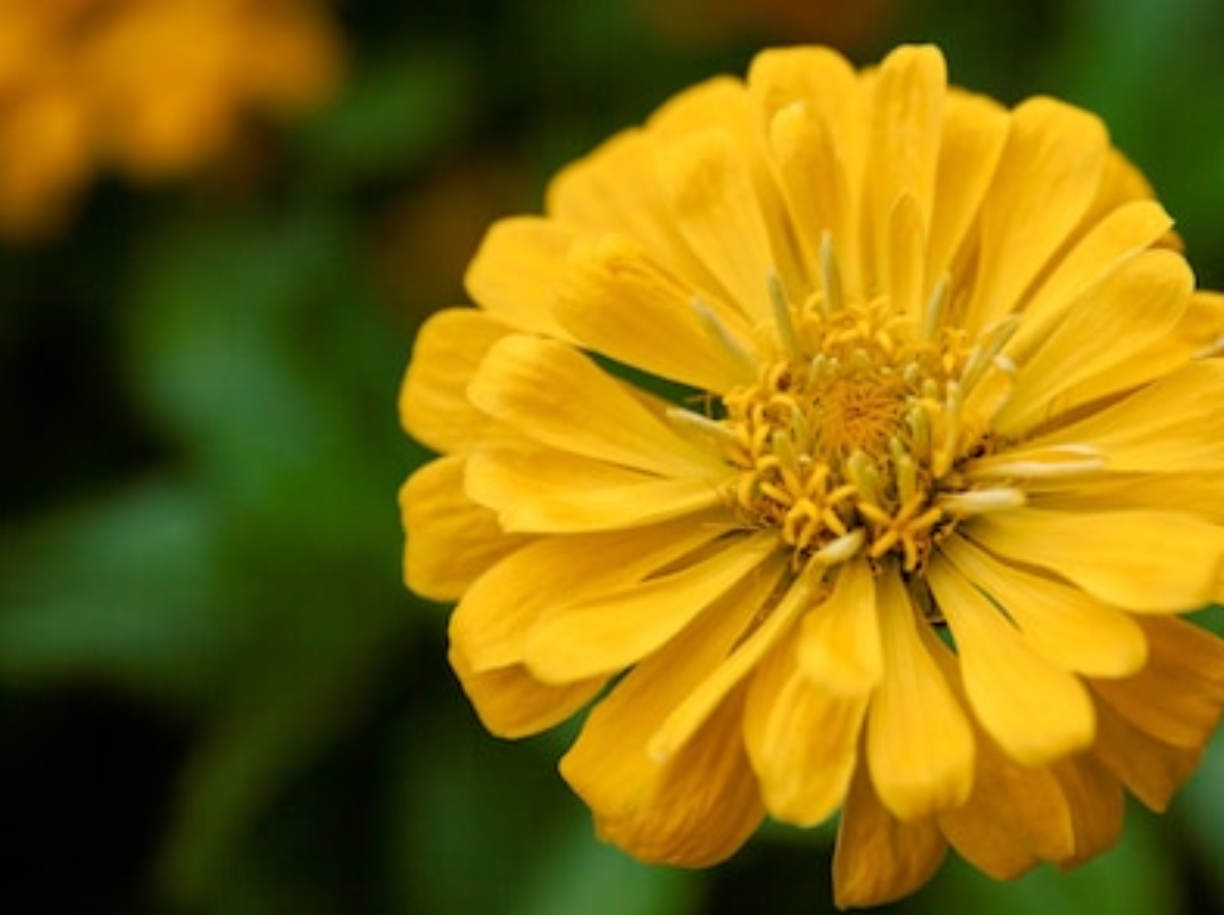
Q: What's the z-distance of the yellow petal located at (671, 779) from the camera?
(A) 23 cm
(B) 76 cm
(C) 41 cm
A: A
